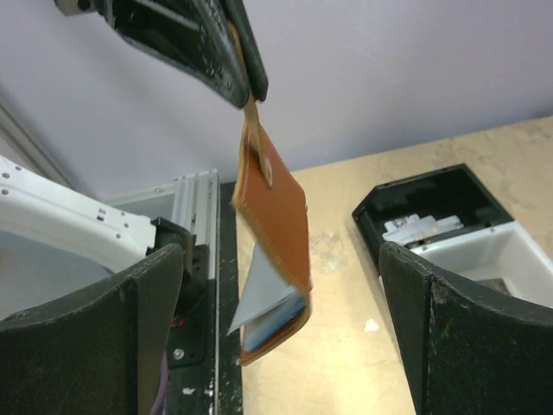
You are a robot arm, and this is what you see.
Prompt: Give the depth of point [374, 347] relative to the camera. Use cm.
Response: I'd estimate 43.3 cm.

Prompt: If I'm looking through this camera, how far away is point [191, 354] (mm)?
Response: Roughly 462 mm from the viewpoint.

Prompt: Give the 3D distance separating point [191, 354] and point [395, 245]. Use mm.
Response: Around 412 mm, point to point.

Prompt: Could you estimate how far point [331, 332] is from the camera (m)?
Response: Looks like 0.456 m.

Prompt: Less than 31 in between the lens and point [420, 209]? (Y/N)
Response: Y.

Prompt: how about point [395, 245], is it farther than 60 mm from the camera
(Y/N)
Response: Y.

